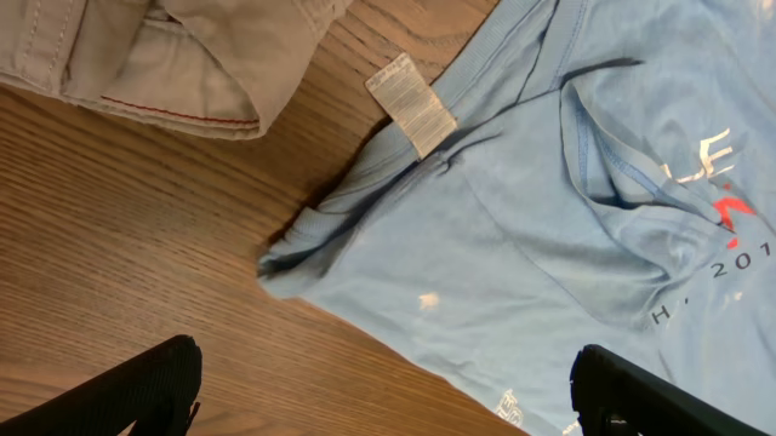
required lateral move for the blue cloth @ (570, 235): Right.
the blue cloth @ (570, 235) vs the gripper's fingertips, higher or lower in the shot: Higher.
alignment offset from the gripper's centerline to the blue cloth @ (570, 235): 116mm to the right and 47mm down.
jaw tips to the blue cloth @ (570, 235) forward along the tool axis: 150mm.
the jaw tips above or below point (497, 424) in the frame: Above.
